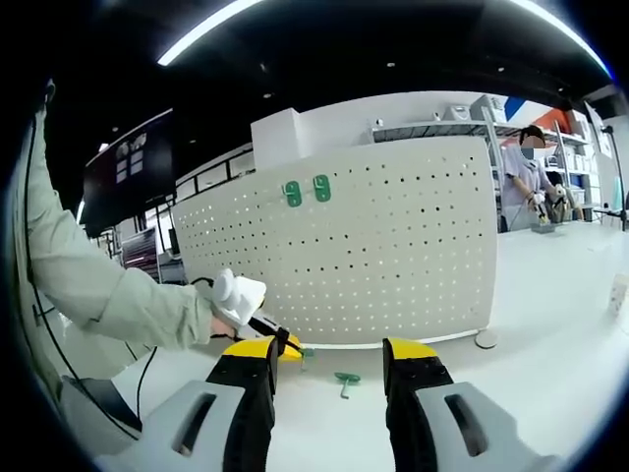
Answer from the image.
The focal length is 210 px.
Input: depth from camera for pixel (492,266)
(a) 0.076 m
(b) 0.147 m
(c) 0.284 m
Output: (c) 0.284 m
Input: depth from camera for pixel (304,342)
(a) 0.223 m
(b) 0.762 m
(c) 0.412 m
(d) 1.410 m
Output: (c) 0.412 m
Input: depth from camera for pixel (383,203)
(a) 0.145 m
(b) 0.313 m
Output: (b) 0.313 m
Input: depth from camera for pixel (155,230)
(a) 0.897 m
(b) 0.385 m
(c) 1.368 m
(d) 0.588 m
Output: (d) 0.588 m
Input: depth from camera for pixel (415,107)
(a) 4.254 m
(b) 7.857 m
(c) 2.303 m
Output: (c) 2.303 m
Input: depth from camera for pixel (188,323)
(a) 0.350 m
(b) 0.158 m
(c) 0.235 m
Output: (c) 0.235 m
